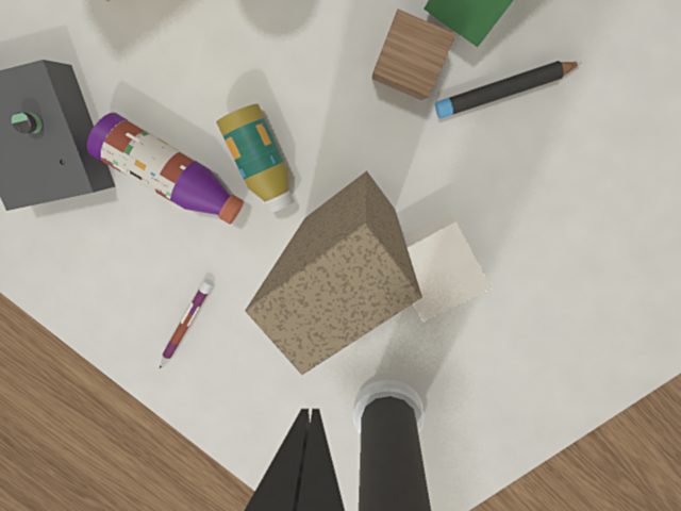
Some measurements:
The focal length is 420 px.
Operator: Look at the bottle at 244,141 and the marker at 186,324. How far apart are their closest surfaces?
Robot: 4.7 inches
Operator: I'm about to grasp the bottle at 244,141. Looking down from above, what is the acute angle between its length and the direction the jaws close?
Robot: 66 deg
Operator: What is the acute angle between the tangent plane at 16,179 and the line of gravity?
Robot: 90 deg
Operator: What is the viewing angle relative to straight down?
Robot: 18 deg
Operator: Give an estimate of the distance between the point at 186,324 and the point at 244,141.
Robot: 9.5 inches
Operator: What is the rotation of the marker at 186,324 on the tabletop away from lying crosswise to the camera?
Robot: 58 deg
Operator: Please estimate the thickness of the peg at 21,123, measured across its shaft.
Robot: 0.8 inches
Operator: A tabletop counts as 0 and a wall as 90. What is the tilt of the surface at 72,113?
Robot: 90 deg
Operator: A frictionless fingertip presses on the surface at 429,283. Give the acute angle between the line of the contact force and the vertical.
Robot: 0 deg
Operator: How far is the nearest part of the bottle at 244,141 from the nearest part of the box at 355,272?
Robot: 0.9 inches
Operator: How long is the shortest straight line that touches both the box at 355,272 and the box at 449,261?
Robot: 1.1 inches
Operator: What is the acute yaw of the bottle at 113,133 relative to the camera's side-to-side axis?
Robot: 31 deg
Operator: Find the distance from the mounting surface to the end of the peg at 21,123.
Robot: 0.6 inches
